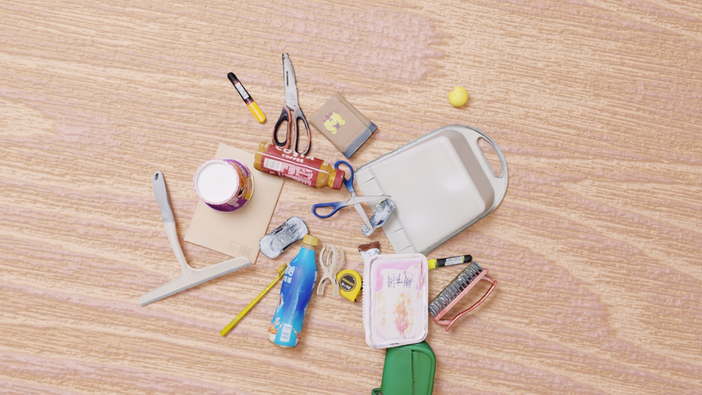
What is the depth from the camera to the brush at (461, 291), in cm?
99.3
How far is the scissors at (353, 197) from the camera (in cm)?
99.1
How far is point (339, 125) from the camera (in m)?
1.000
